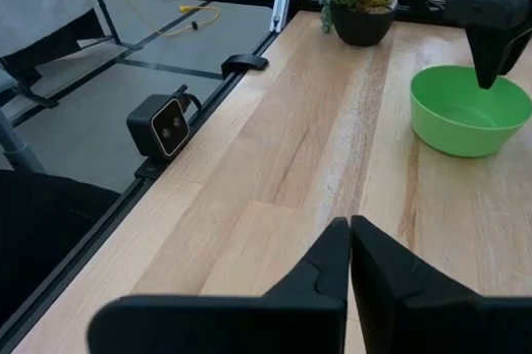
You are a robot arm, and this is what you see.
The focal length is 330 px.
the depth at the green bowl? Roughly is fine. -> 36 centimetres.
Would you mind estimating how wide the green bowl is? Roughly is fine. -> 11 centimetres.
